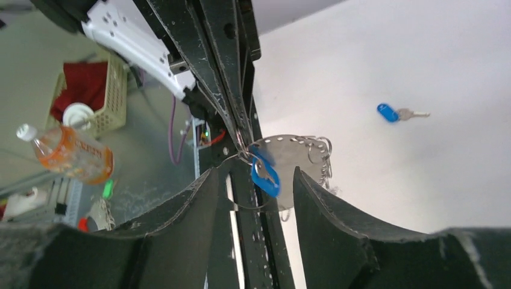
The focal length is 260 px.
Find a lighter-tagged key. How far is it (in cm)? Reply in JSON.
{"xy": [405, 114], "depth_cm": 48.8}
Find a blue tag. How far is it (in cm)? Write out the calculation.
Pixel: (385, 111)
Edges: (379, 104), (396, 121)
Size in the image = sqrt((396 - 379)**2 + (121 - 104)**2) = 24 px
True size ~ 4.7 cm
Depth = focal length * true size / size in the image = 260 * 4.7 / 24 = 50.9 cm
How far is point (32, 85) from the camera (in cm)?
96.7
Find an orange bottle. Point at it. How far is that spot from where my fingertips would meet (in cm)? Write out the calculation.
Where the fingertips would meet: pixel (254, 174), depth ~ 14.9 cm
Orange bottle: pixel (72, 153), depth ~ 55.6 cm
Ahead = object depth - fingertip depth = 55.6 - 14.9 = 40.7 cm
Right of the fingertips ~ -40.0 cm
Down from the fingertips ~ 0.3 cm
Total distance = sqrt(ahead**2 + right**2 + down**2) = sqrt(40.7**2 + (-40.0)**2 + 0.3**2) = 57.1 cm
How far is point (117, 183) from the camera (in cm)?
63.9
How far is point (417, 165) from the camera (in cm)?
44.2
